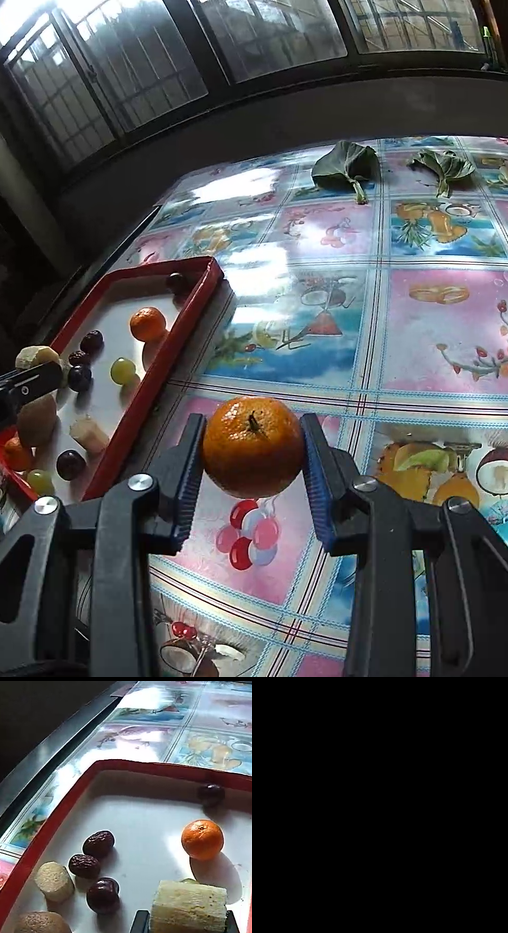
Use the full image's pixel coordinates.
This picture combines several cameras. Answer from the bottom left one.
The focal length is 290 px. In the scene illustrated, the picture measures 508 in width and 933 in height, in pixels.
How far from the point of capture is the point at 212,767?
35.5cm

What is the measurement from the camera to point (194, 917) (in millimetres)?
98

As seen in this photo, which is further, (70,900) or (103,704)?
(103,704)

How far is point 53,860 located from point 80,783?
3.77 inches

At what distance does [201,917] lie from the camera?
97 millimetres

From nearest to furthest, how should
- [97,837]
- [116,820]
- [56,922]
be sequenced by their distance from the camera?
1. [56,922]
2. [97,837]
3. [116,820]

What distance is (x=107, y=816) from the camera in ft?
1.019

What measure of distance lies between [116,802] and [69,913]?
14.0 cm

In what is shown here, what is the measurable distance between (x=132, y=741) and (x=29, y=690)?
136.4cm

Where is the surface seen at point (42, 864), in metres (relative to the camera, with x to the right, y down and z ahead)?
(-0.083, 0.053, 0.267)

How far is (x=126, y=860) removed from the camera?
0.854 feet

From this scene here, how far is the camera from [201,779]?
307mm

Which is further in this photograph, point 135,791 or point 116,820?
point 135,791

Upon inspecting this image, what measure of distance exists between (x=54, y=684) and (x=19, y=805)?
4.314ft

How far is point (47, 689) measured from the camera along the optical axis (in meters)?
1.484

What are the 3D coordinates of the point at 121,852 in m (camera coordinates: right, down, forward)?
(-0.004, 0.042, 0.269)

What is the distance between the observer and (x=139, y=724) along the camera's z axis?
476mm
